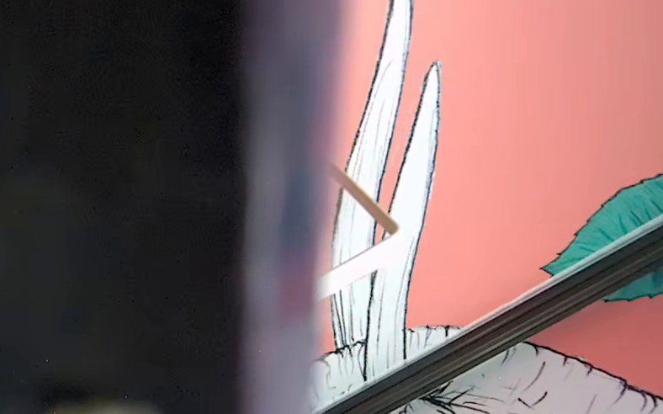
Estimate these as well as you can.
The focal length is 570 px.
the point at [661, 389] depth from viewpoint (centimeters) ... 71.6
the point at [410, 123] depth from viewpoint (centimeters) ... 67.2
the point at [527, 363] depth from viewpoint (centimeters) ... 78.6
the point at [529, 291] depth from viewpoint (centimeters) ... 83.2
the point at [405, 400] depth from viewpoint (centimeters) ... 78.3
